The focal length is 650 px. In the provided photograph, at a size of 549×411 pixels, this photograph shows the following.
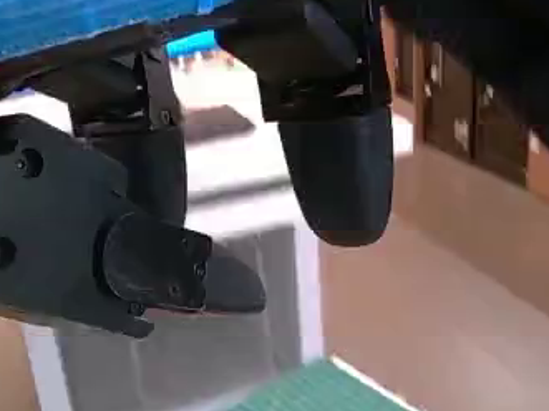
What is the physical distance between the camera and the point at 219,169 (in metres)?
0.902

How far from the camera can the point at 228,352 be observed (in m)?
1.256

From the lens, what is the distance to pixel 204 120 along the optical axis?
1003mm

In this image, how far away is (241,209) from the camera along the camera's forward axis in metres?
0.969

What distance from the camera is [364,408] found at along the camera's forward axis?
1.659 ft
